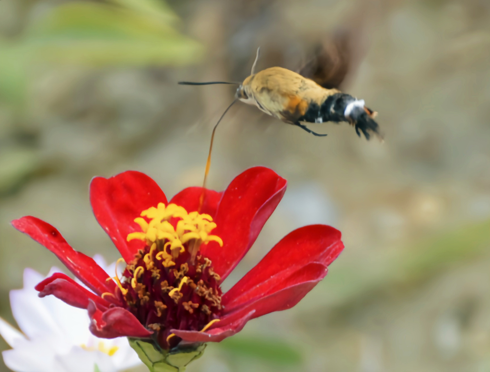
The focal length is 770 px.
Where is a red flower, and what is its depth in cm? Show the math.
Position in the image: (186, 257)
Opposite edges: (37, 287), (343, 248)
Apparent span = sqrt((343 - 37)^2 + (287 - 248)^2) = 308 px
Physical span ≈ 5.7 cm
Distance = focal length * physical span / apparent span = 770 * 5.7 / 308 = 14.2 cm
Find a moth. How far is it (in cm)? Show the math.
Position in the image: (308, 92)
Opposite edges: (180, 82), (376, 112)
Apparent span = sqrt((376 - 180)^2 + (112 - 82)^2) = 198 px
Physical span ≈ 3.1 cm
Distance = focal length * physical span / apparent span = 770 * 3.1 / 198 = 12.1 cm
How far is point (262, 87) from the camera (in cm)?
12.1
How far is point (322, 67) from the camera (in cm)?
12.9
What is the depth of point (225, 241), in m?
0.152
